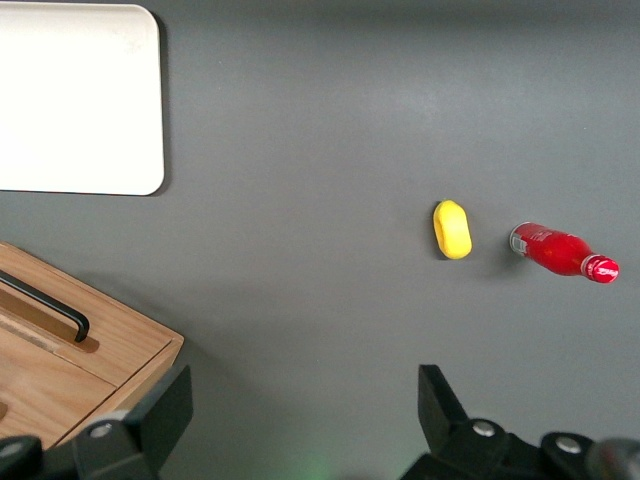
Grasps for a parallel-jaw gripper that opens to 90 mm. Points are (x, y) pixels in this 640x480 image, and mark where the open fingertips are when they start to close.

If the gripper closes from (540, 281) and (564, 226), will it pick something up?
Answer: No

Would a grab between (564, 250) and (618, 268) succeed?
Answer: Yes

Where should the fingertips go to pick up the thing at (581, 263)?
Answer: [[573, 291], [596, 236]]

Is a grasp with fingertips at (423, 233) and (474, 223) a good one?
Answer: Yes

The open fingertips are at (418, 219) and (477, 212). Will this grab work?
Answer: Yes

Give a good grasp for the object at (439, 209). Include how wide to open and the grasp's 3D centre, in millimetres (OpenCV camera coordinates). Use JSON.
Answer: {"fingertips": [[428, 232], [470, 224]], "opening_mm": 60, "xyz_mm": [179, -17, 554]}

